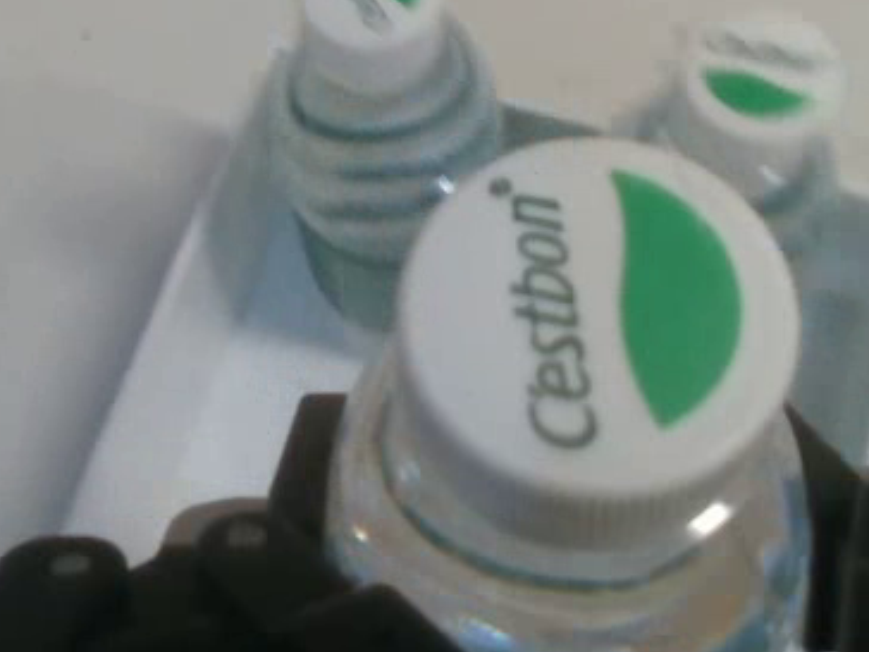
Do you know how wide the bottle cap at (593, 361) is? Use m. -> 0.034 m
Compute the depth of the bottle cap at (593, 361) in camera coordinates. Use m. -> 0.125 m
